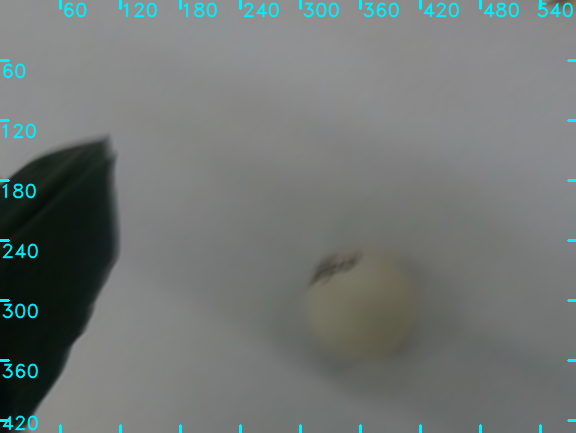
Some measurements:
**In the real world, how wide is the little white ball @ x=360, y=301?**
Around 3.9 cm

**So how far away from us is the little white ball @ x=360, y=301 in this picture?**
Around 18.8 cm

